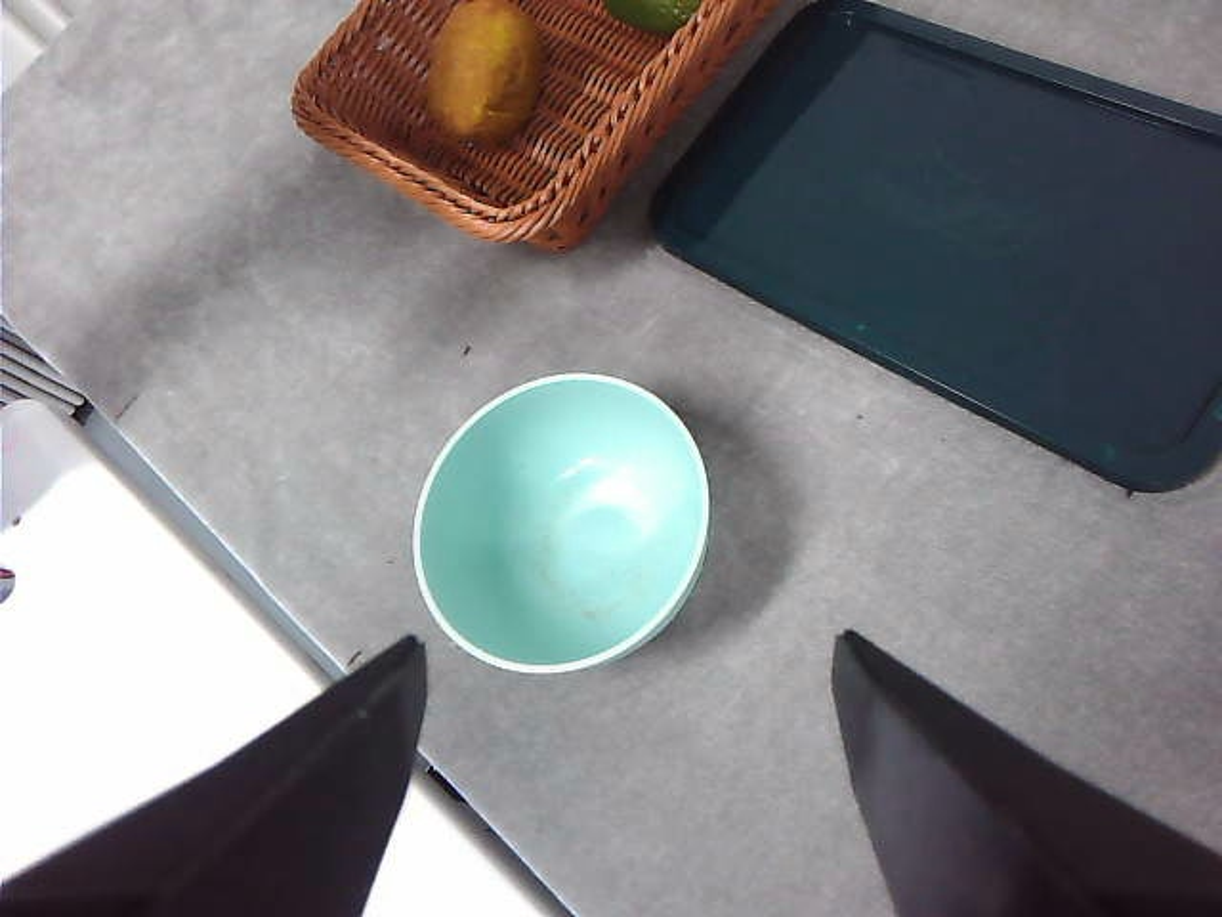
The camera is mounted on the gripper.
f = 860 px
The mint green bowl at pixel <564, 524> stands 2.3 inches high.
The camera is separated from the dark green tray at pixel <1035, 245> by 14.4 inches.
